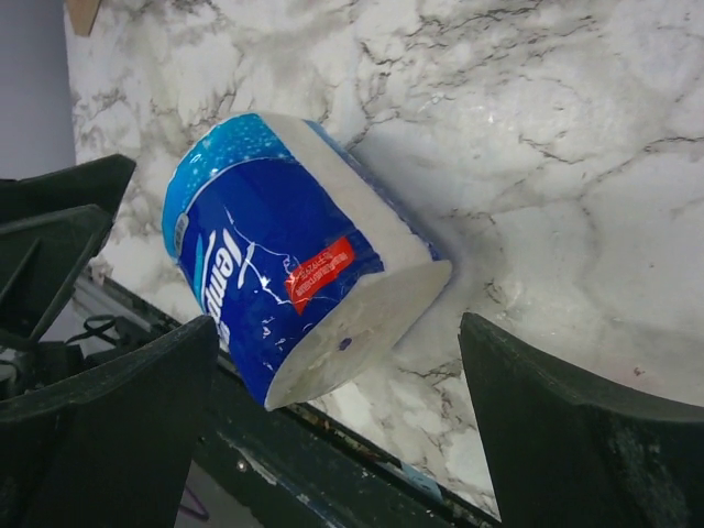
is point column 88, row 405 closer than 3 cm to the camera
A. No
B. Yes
A
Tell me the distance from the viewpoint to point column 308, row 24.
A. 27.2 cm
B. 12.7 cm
A
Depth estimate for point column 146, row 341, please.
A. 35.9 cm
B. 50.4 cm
B
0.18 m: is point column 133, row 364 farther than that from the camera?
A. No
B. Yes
A
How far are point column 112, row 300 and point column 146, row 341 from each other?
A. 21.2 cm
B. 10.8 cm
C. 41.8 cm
B
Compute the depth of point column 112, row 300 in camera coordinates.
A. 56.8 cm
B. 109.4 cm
A
